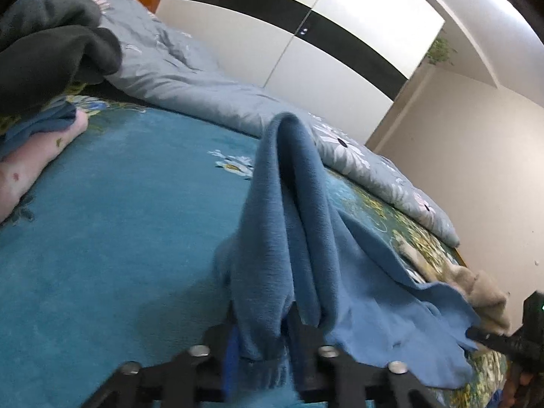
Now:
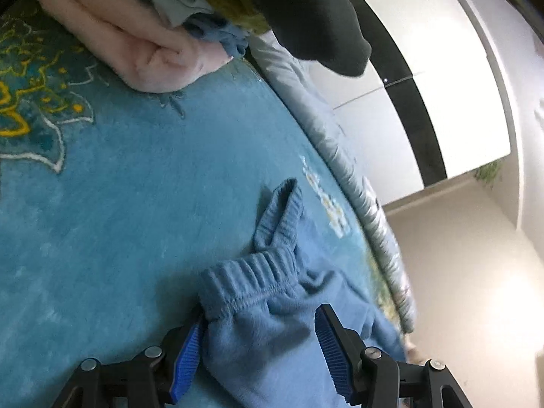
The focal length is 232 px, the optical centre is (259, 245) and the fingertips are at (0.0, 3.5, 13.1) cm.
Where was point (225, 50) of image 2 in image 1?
[52, 131]
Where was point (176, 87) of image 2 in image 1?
[10, 205]
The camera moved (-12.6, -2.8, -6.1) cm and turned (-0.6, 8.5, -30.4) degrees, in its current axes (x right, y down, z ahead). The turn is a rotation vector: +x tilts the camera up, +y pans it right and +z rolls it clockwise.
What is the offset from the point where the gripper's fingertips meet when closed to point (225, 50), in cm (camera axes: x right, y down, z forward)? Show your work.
In image 1: (52, 131)
Lens distortion: too large to triangulate
Depth by eye: about 19.1 cm
Right of the camera: about -3.8 cm
Down from the camera: about -22.1 cm
Offset = (right, down, depth) - fingertips = (-3.8, -22.1, 19.1) - (0.0, 3.5, 13.1) = (-3.8, -25.6, 6.0) cm
Between the fingers? no
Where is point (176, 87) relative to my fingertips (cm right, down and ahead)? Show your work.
In image 1: (10, 205)
Lens distortion: too large to triangulate
Depth by eye: about 14.1 cm
Right of the camera: about -6.5 cm
Down from the camera: about -12.3 cm
Offset = (right, down, depth) - fingertips = (-6.5, -12.3, 14.1) - (0.0, 3.5, 13.1) = (-6.5, -15.8, 1.0) cm
Between the fingers? no
